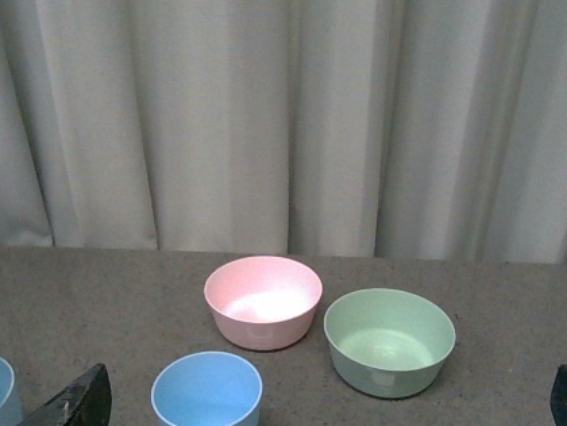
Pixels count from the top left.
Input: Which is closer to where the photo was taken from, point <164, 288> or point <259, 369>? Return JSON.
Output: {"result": "point <259, 369>"}
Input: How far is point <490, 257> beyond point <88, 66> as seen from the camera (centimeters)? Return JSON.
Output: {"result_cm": 16.6}
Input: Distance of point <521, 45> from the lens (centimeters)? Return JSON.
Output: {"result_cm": 62.5}
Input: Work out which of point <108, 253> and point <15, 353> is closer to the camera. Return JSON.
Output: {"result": "point <15, 353>"}
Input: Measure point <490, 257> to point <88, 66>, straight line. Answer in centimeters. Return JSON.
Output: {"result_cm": 56.7}
